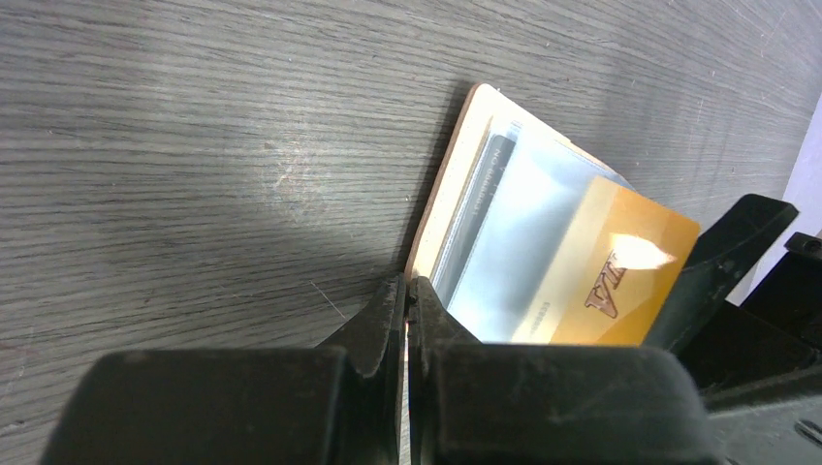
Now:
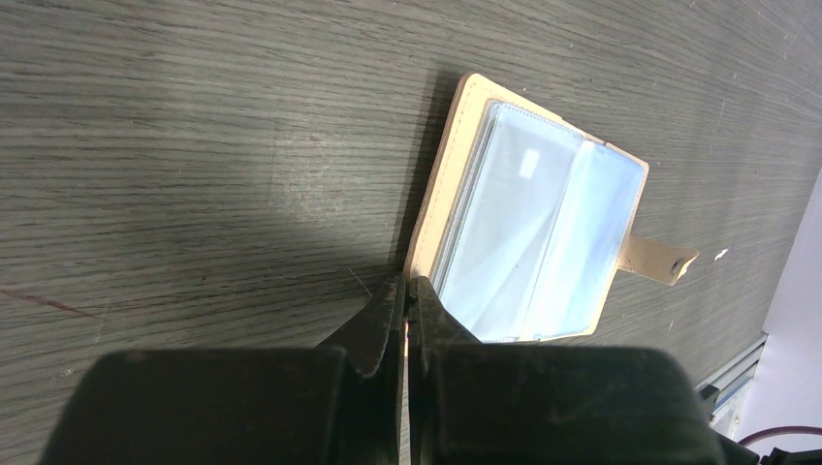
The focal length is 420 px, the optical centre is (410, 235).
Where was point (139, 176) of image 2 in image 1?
[64, 192]
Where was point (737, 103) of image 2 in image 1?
[715, 101]
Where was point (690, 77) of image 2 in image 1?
[669, 75]
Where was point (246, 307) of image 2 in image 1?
[197, 329]
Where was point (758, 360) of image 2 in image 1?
hidden
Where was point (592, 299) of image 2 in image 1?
hidden
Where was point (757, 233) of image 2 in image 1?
hidden
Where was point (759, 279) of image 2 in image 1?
hidden
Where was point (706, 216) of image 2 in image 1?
[684, 214]
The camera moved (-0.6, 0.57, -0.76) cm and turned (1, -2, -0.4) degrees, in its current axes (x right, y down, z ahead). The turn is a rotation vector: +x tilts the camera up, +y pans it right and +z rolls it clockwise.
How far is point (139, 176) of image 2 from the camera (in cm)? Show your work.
Same point in image 1: (64, 192)
Lens distortion: small
Without the rotation = (64, 192) rotated by (-1, 2, 0.4) degrees = (89, 198)
Disparity in x = 89 − 139 = -50 px
Pixels from centre = 89 − 410 = -321 px
Depth = (focal length × move right − pixels from centre × move ahead) ÷ disparity = (420 × (-0.6) − (-321) × (-0.76)) ÷ (-50) = (-252 − 243.96) ÷ (-50) = -495.96 ÷ (-50) = 9.9 cm
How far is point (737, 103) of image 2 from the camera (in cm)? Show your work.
Same point in image 1: (715, 101)
Lens distortion: small
Without the rotation = (715, 101) rotated by (-1, 2, 0.4) degrees = (737, 108)
Disparity in y = 108 − 103 = 5 px, too small to triangulate
Depth by eye ≈ 29.8 cm
